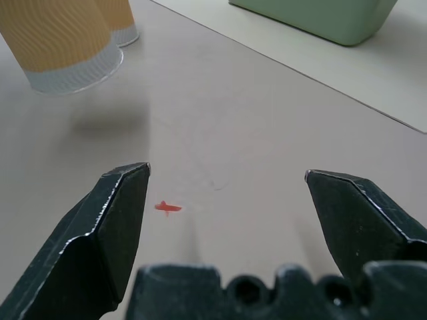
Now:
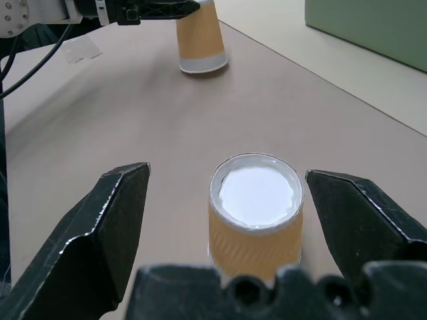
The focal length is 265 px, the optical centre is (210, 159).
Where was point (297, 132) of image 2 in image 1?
[218, 89]
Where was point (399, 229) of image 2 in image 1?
on the gripper
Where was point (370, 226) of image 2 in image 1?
on the gripper
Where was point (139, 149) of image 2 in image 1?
[37, 111]
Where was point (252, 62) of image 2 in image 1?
[173, 32]
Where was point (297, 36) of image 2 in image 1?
[218, 13]
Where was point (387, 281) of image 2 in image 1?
on the gripper
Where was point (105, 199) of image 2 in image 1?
on the gripper
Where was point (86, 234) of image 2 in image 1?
on the gripper
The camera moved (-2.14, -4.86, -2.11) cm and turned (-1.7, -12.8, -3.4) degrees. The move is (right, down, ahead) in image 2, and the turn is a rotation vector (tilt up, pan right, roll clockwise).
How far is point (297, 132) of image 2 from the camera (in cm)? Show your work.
Match in image 1: (218, 89)
Lens distortion: small
With the camera's turn undone = (218, 89) rotated by (1.7, 12.8, 3.4) degrees = (284, 80)
Disparity in y = 80 - 132 = -52 px
Pixels from centre = 80 - 159 = -79 px
Depth = (focal length × move down - pixels from centre × move ahead) / disparity = (265 × (-4.86) - (-79) × (-2.11)) / (-52) = (-1287.9 - 166.69) / (-52) = -1454.59 / (-52) = 28.0 cm
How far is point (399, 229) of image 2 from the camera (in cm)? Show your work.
Match in image 1: it moves with the camera, so can't triangulate
Estimated depth ≈ 6.0 cm
